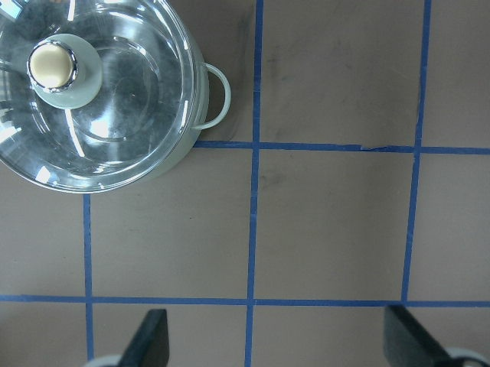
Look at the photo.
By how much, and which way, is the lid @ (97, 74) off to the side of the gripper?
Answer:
Left: 15.4 centimetres
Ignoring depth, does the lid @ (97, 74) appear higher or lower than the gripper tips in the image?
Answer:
Higher
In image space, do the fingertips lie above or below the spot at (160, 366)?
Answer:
Above
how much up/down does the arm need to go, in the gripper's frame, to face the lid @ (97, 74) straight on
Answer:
Up: 14.5 centimetres
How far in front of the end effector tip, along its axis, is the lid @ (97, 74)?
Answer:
19.0 centimetres
